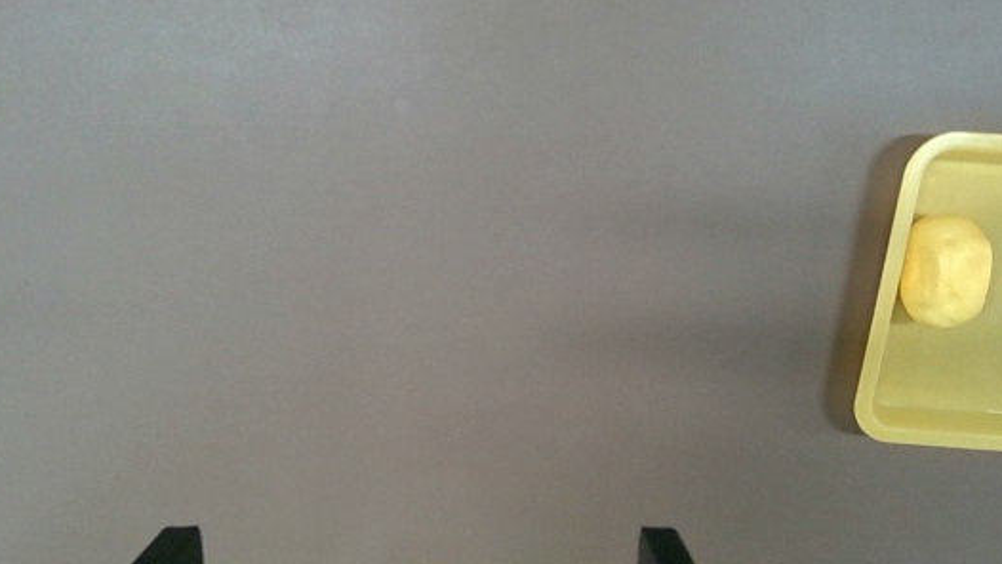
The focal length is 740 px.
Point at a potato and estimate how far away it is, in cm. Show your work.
Location: (947, 260)
Opposite edges: (935, 326), (957, 216)
Size in the image = sqrt((957 - 935)^2 + (326 - 216)^2) = 112 px
True size: about 8.9 cm
Distance = focal length * true size / size in the image = 740 * 8.9 / 112 = 58.8 cm
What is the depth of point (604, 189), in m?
0.615
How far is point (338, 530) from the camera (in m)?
0.706
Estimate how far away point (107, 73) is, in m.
0.615
